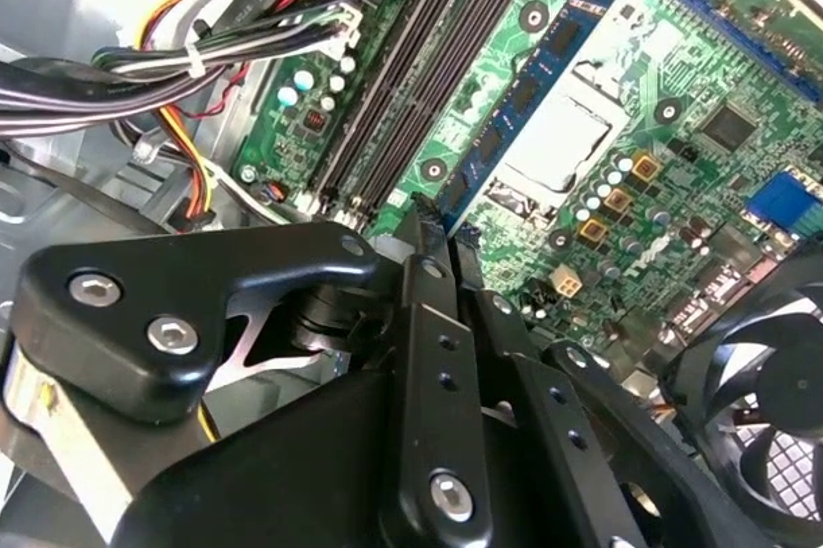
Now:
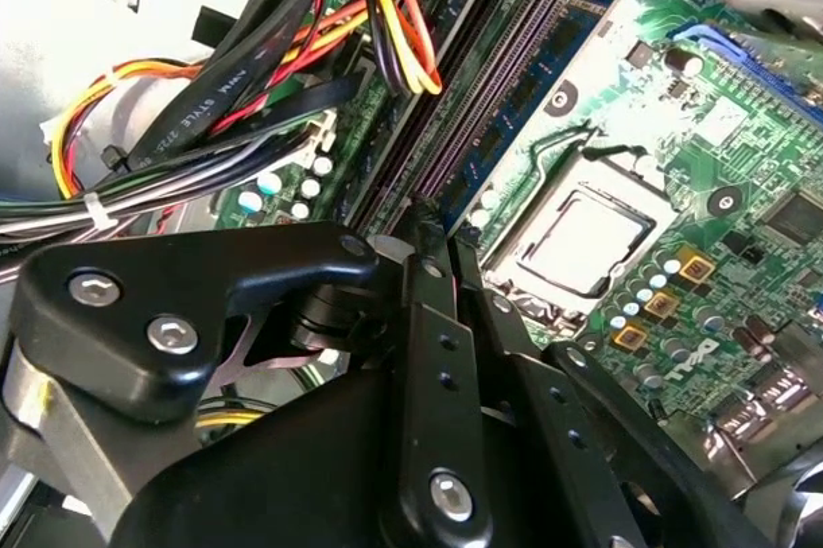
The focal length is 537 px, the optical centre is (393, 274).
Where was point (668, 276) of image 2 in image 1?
[623, 174]
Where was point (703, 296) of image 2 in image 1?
[653, 197]
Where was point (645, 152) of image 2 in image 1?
[603, 65]
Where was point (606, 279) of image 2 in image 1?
[573, 176]
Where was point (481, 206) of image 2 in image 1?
[471, 106]
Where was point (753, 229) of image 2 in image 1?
[692, 137]
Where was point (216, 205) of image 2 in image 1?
[256, 107]
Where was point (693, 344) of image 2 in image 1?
[646, 242]
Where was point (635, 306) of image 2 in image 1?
[596, 200]
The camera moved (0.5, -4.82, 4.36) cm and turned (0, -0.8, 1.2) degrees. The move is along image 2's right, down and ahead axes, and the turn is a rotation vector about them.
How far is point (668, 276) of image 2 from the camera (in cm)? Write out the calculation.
Same point in image 1: (623, 174)
Lens distortion: small
Without the rotation = (623, 174) rotated by (0, 0.8, -1.2) degrees = (630, 168)
Shift in y = 168 - 276 = -108 px
Pixels from centre = 168 - 274 = -106 px
Depth = (focal length * move down - pixels from centre * move ahead) / shift = (537 * (-4.82) - (-106) * 4.36) / (-108) = (-2588.34 - (-462.16)) / (-108) = -2126.18 / (-108) = 19.7 cm
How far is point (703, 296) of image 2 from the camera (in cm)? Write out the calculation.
Same point in image 1: (653, 197)
Lens distortion: small
Without the rotation = (653, 197) rotated by (0, 0.8, -1.2) degrees = (661, 191)
Shift in y = 191 - 296 = -105 px
Pixels from centre = 191 - 274 = -83 px
Depth = (focal length * move down - pixels from centre * move ahead) / shift = (537 * (-4.82) - (-83) * 4.36) / (-105) = (-2588.34 - (-361.88)) / (-105) = -2226.46 / (-105) = 21.2 cm
